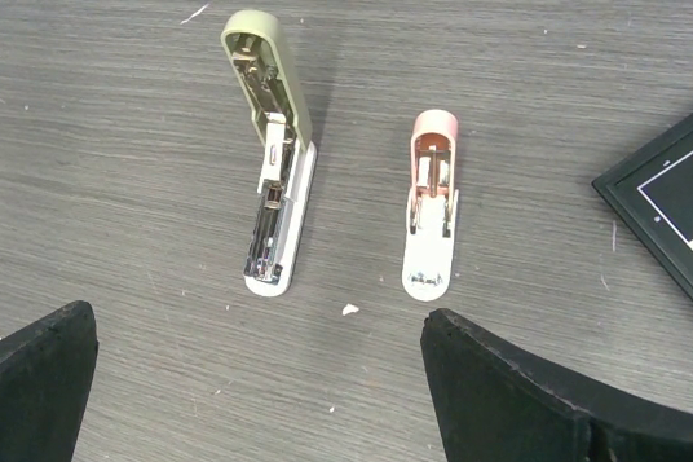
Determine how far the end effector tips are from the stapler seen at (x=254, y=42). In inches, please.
Roughly 6.7 in.
